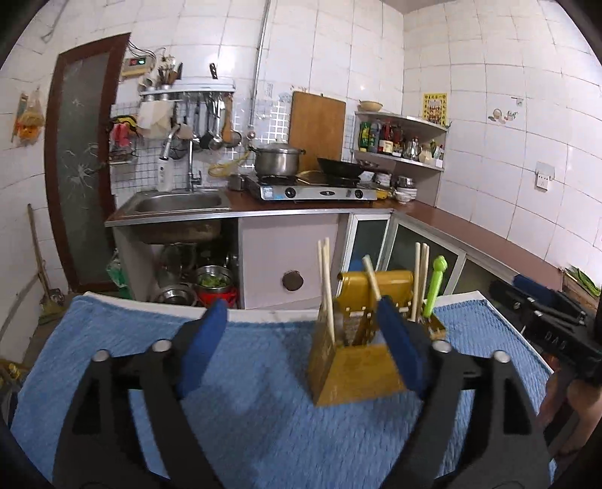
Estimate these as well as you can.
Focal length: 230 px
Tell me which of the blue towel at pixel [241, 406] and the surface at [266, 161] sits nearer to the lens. It looks like the blue towel at pixel [241, 406] is nearer.
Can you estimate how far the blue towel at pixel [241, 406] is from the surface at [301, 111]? ~5.3 ft
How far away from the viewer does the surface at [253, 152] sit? That's 4.6 ft.
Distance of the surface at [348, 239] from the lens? Looks like 4.2 ft.
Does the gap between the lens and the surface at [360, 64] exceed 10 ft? No.
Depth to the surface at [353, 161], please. Somewhere near 5.8 ft.
